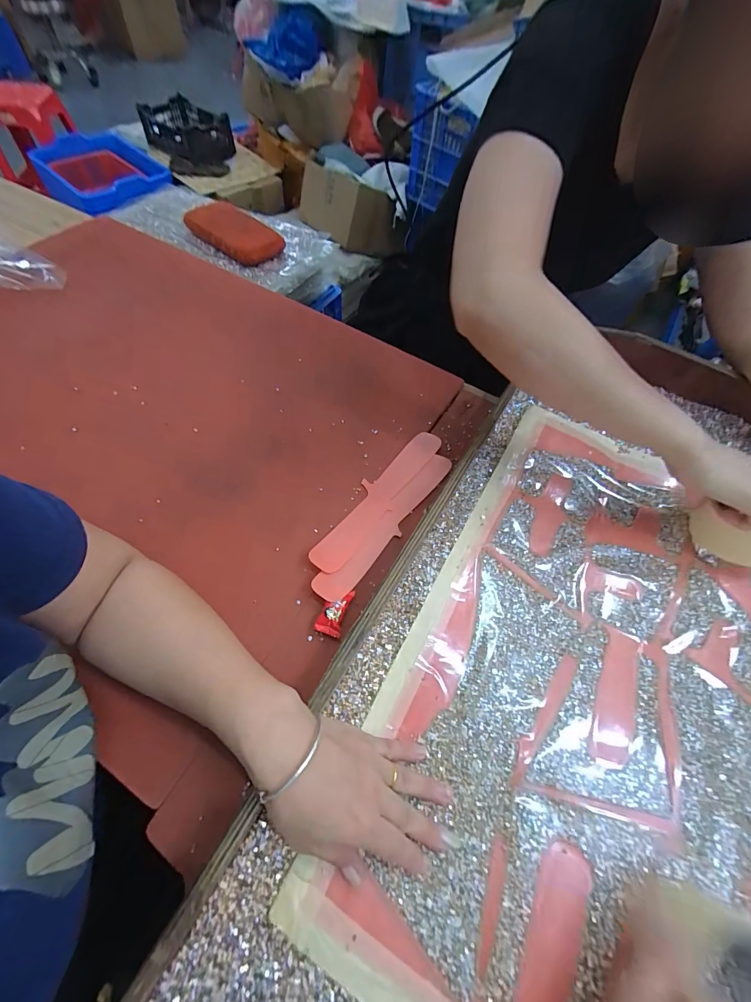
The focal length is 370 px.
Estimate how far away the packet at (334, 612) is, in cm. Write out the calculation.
Edges: (353, 590), (336, 639)
Physical size ≈ 5.2 cm
Size in pixels = √((353 − 336)² + (639 − 590)²) = 52 px
Distance = focal length × physical size / size in pixels = 370 × 5.2 / 52 = 37.0 cm
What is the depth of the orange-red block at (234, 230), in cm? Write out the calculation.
Edges: (194, 208), (274, 258)
Physical size ≈ 24.8 cm
Size in pixels = √((274 − 194)² + (258 − 208)²) = 94 px
Distance = focal length × physical size / size in pixels = 370 × 24.8 / 94 = 97.6 cm
